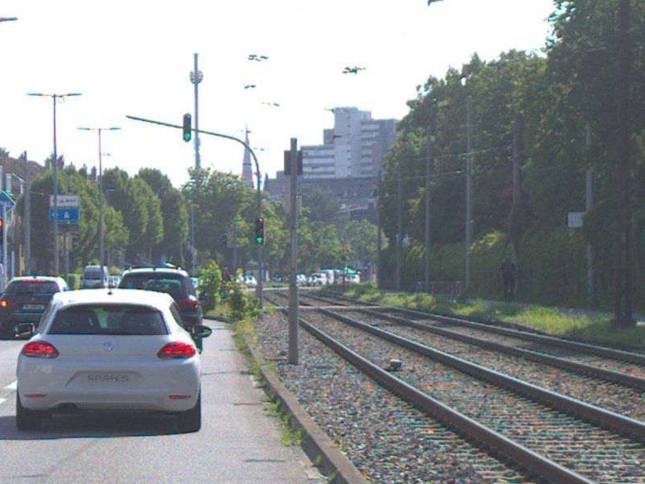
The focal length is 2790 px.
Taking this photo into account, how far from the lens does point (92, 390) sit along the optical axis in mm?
25702

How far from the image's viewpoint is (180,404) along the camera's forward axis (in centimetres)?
2573

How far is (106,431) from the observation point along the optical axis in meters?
26.4

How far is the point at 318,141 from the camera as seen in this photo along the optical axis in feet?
147

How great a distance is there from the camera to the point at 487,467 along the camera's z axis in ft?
69.4

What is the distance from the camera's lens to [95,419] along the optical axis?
25.8 m
